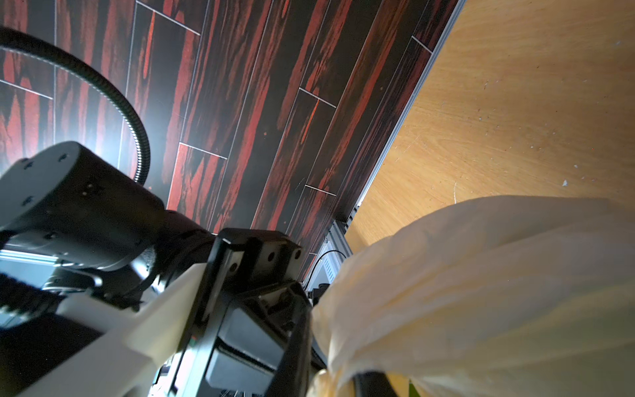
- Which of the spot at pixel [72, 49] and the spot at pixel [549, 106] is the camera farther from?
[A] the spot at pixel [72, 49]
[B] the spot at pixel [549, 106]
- [A]
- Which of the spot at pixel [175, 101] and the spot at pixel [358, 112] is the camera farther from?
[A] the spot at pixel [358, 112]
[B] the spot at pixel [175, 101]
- [A]
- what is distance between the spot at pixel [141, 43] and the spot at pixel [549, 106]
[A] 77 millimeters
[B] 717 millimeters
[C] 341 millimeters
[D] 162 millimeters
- [B]
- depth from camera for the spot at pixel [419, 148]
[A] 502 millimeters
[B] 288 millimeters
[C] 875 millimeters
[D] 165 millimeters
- [A]
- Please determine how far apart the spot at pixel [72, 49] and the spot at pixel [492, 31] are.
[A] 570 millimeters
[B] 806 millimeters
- [B]
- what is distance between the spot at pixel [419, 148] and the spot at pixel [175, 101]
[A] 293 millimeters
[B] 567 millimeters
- [B]
